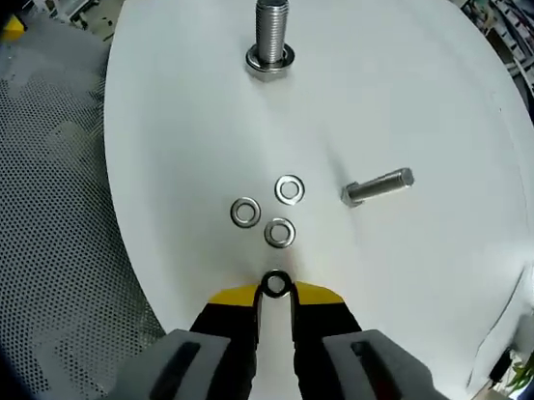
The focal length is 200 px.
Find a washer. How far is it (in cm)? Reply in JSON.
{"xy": [287, 179], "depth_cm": 13.1}
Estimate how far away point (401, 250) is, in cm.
12.7
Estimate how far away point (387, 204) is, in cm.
13.1
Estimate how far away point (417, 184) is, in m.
0.134
